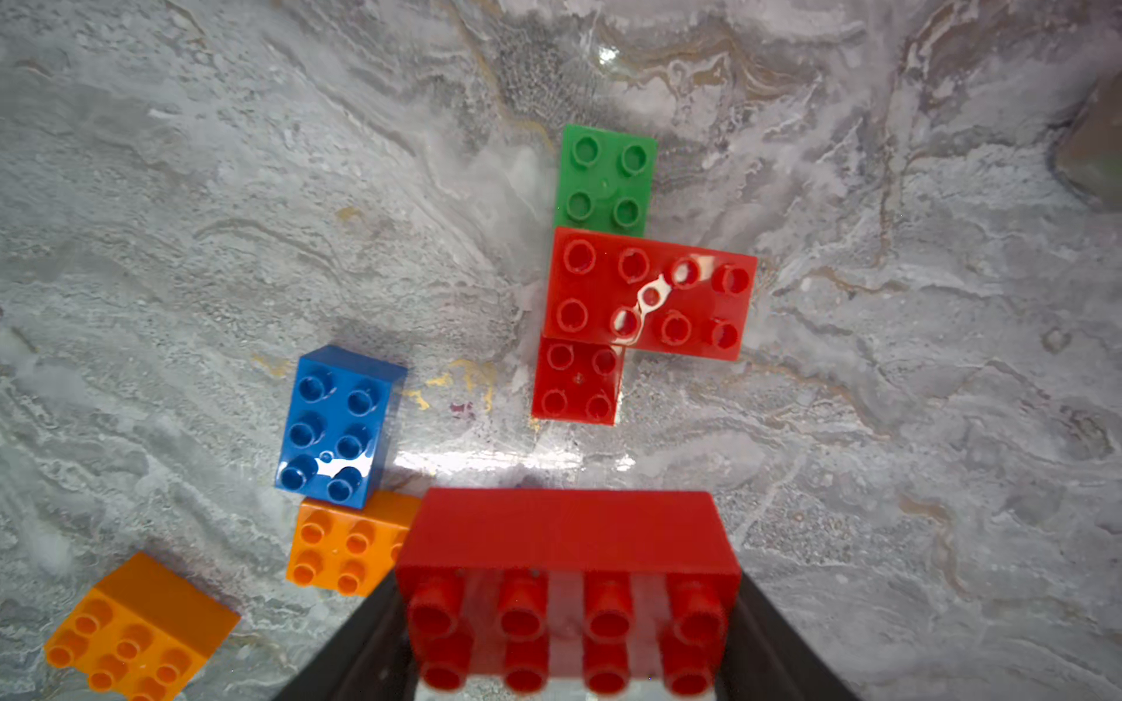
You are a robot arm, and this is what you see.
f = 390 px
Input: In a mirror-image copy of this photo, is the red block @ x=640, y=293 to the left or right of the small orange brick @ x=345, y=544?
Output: left
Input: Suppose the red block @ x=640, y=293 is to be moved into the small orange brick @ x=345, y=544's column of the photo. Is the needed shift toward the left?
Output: yes
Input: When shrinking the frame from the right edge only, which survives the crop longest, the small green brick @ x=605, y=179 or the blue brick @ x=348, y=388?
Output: the blue brick
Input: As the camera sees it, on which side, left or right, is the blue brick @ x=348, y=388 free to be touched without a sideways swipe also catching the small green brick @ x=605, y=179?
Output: left
